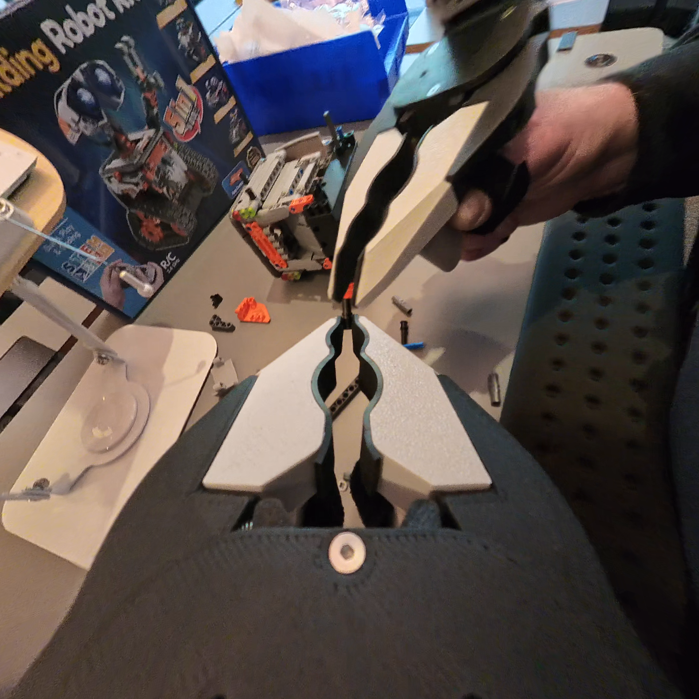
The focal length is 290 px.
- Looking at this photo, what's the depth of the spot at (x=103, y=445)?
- In camera coordinates, the spot at (x=103, y=445) has a depth of 28.7 centimeters.
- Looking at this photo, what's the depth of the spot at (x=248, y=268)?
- In camera coordinates, the spot at (x=248, y=268) has a depth of 37.2 centimeters.
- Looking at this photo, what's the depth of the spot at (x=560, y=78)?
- In camera coordinates, the spot at (x=560, y=78) has a depth of 39.6 centimeters.
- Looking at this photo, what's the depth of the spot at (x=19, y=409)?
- In camera coordinates, the spot at (x=19, y=409) has a depth of 36.8 centimeters.
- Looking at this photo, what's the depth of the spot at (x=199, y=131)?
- In camera coordinates, the spot at (x=199, y=131) has a depth of 36.8 centimeters.
